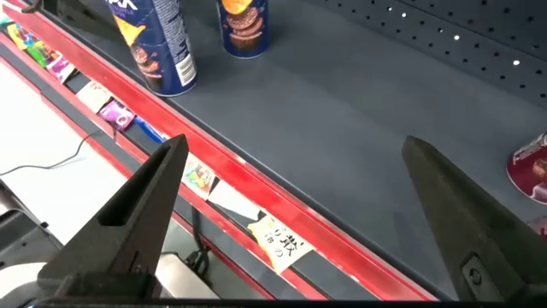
The distance from the camera to pixel column 64, row 160 comes out to 129.8 centimetres.
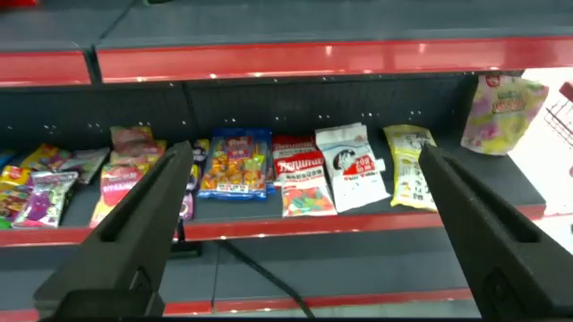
The distance from the camera to pixel column 51, row 200 comes out to 69.2 centimetres.
